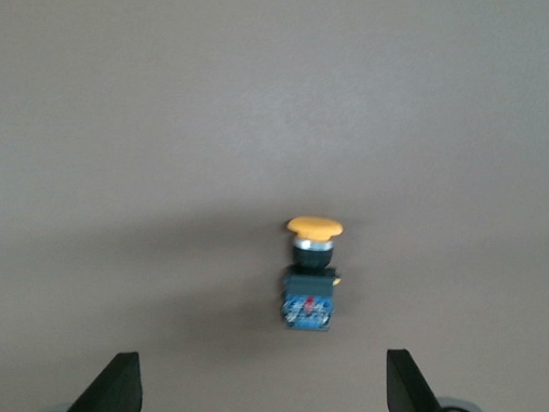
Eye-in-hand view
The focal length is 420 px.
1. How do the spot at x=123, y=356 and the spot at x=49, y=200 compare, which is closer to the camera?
spot at x=123, y=356
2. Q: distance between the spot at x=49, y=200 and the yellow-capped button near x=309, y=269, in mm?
198
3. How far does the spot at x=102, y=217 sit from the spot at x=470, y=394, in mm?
327
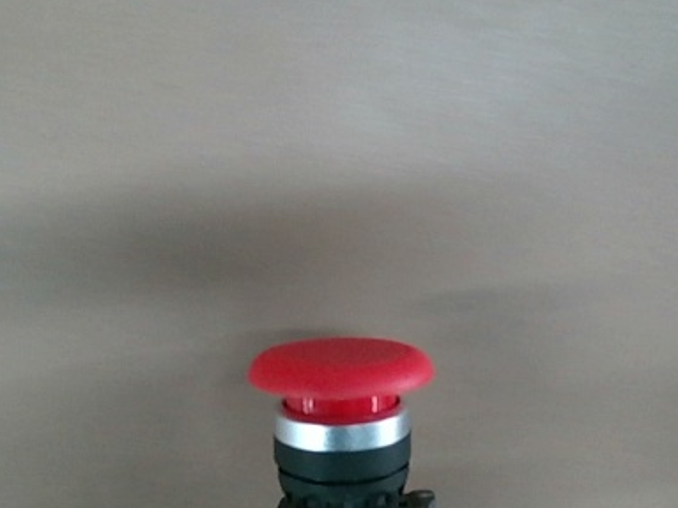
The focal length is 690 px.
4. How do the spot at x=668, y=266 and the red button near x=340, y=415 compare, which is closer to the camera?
red button near x=340, y=415
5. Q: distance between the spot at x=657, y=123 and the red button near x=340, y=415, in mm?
120
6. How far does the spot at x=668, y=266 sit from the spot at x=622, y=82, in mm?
53
